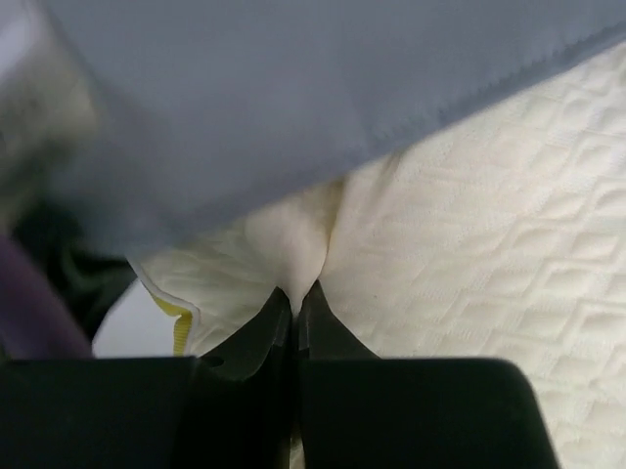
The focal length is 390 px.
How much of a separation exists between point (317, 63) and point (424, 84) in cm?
4.3

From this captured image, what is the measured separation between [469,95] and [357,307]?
0.095 m

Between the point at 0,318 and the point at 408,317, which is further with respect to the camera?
the point at 408,317

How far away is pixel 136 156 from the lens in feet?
0.500

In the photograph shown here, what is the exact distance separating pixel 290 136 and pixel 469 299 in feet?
0.316

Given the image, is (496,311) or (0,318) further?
(496,311)

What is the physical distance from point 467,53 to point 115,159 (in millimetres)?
146

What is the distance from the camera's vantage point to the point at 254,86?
0.154 m

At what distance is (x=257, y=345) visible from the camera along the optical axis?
84 millimetres

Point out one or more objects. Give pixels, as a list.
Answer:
- yellow edge band (181, 327)

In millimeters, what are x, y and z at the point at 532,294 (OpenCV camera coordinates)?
(87, 23, 153)

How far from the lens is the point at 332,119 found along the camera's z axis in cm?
15.3

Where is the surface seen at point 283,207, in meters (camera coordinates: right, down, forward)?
(-0.012, -0.012, 0.152)

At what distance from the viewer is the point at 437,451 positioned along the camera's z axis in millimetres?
29

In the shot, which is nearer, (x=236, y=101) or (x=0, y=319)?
(x=0, y=319)

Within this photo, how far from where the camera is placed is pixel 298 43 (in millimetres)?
154

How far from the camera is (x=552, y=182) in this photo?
0.521ft

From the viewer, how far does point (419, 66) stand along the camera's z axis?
0.502ft
